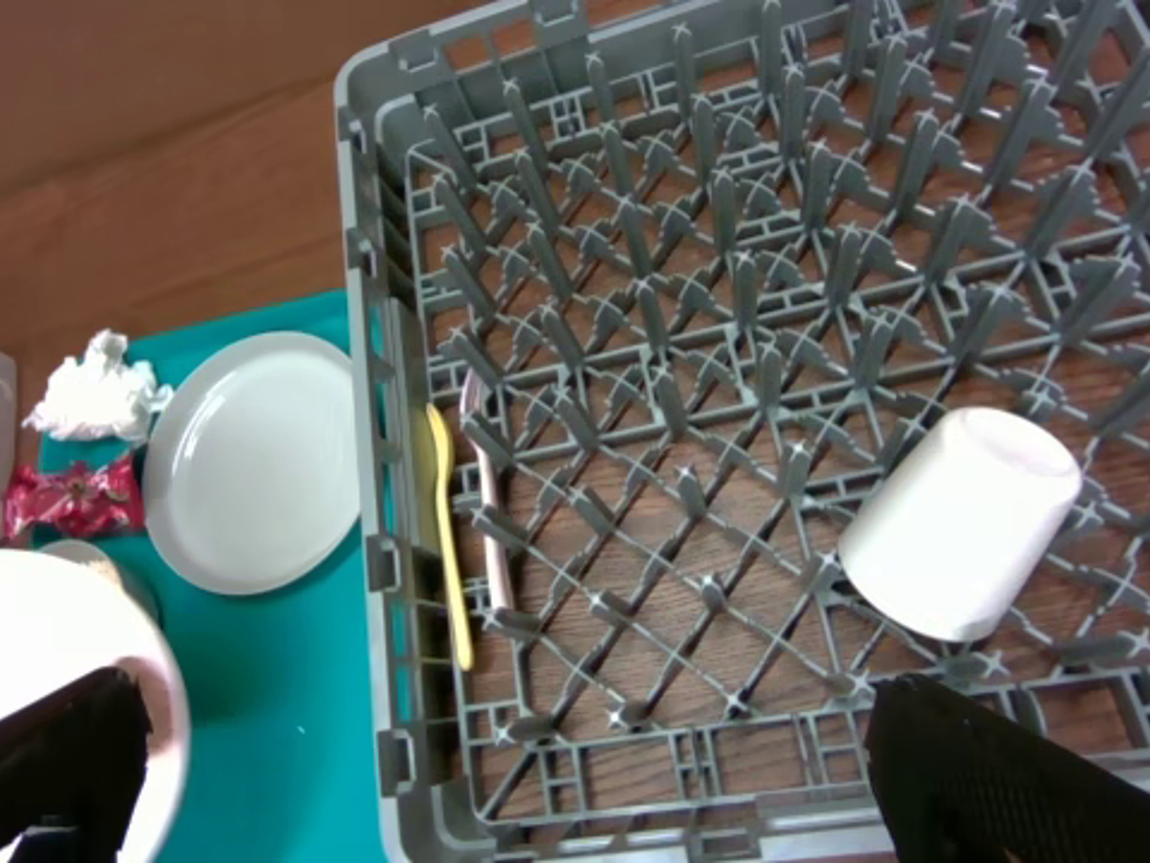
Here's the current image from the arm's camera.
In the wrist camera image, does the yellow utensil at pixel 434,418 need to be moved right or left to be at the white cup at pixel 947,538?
Right
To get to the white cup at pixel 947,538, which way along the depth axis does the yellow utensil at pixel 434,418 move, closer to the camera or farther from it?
Closer
